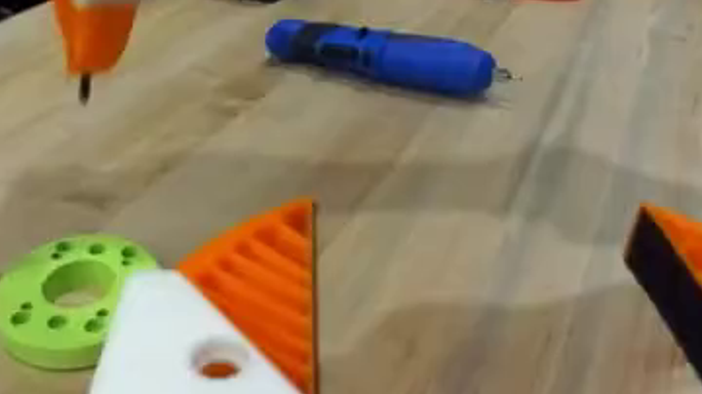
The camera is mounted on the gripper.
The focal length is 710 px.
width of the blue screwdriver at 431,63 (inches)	1.7
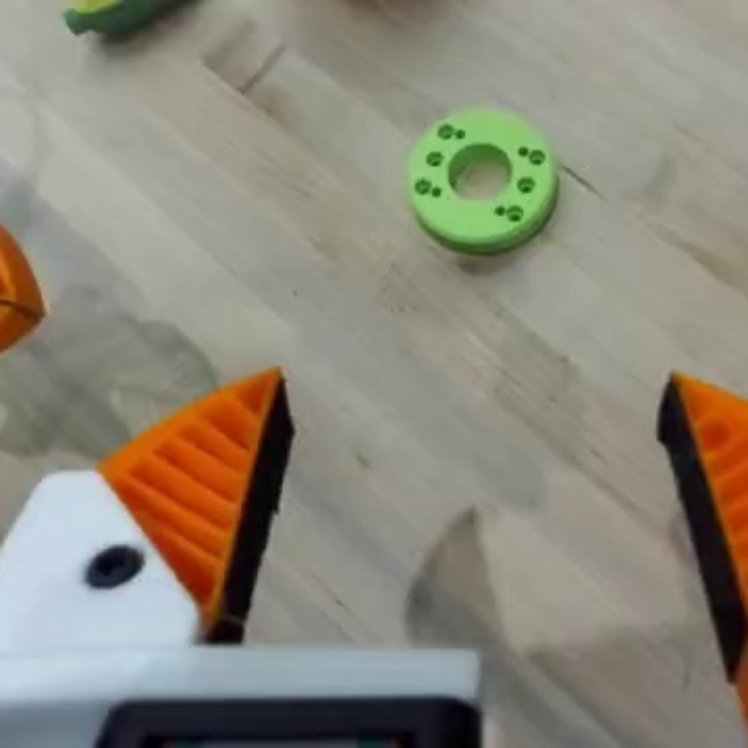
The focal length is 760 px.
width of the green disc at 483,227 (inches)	3.5
